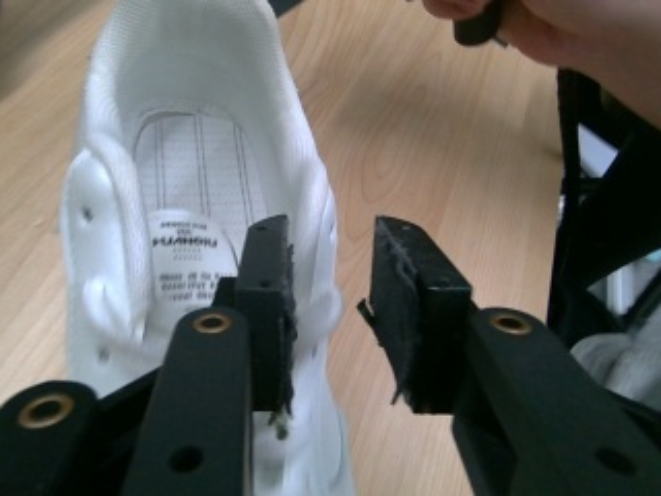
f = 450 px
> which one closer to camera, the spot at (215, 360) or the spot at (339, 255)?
spot at (215, 360)
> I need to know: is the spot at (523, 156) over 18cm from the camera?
Yes
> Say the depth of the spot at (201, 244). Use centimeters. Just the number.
14.7
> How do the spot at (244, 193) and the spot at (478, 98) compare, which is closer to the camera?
spot at (244, 193)
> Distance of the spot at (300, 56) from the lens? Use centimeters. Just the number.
29.5
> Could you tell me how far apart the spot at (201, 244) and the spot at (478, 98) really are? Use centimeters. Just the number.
28.3
